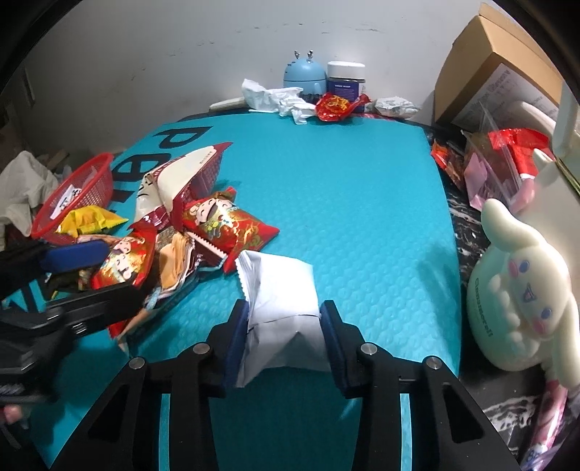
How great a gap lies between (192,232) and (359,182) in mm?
153

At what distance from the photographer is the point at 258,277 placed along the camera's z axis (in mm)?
109

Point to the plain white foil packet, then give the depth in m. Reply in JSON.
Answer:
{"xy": [279, 290], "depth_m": 0.101}

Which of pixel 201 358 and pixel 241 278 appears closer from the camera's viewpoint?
pixel 201 358

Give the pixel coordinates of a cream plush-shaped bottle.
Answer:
(514,290)

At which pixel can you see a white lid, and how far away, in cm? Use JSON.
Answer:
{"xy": [346, 69], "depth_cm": 28.0}

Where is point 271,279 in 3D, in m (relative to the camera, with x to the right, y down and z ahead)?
(-0.007, 0.015, 0.105)

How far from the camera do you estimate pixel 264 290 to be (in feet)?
0.335

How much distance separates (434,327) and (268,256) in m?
0.107

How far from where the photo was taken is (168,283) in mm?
129

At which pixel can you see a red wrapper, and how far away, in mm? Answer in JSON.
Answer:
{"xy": [335, 105], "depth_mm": 288}

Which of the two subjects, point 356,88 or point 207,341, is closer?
point 207,341

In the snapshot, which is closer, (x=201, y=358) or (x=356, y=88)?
(x=201, y=358)

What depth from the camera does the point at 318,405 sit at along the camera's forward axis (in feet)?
0.303

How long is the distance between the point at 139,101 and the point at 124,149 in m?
0.301

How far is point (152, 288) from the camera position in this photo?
0.127 m

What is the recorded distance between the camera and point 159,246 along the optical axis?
0.487ft

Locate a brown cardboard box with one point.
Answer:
(497, 61)

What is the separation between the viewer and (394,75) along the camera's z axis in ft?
0.964

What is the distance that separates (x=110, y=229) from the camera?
20.6 centimetres

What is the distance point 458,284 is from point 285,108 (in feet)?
1.119

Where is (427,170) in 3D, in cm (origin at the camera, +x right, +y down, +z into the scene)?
(15.7, -8.6, 20.0)

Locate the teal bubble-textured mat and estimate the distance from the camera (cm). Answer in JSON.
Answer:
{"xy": [344, 202], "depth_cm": 18.2}
